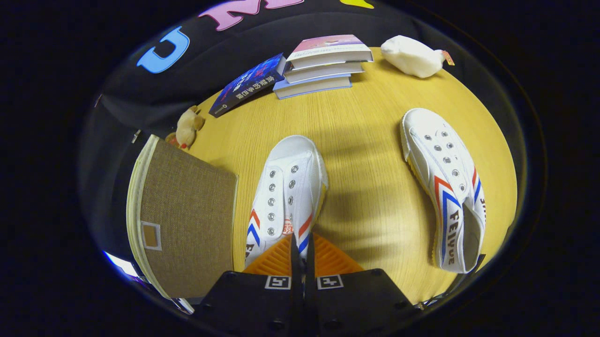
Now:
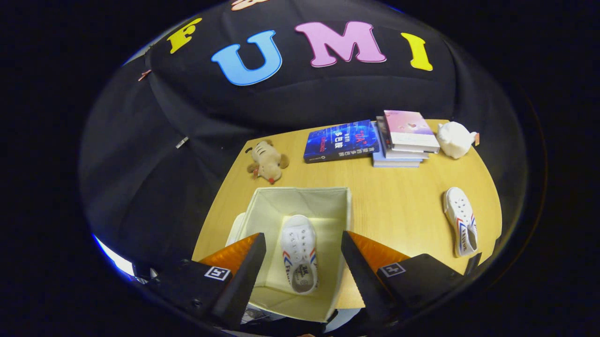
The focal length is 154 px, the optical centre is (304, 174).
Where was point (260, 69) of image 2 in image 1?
[173, 53]
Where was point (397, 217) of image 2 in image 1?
hidden
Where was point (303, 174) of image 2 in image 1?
[210, 130]
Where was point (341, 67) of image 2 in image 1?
[249, 21]
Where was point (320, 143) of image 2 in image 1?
[225, 92]
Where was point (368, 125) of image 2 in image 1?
[276, 57]
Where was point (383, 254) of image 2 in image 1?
on the gripper
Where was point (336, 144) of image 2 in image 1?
[235, 87]
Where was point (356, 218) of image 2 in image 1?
[243, 174]
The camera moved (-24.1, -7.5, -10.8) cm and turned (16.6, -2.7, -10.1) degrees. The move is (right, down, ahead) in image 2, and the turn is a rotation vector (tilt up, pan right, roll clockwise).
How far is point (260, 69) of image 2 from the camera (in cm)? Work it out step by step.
Match in image 1: (173, 53)
Lens distortion: too large to triangulate
Depth by eye ≈ 51.3 cm
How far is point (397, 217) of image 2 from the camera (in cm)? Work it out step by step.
Match in image 1: hidden, so can't triangulate
Depth by eye ≈ 33.2 cm
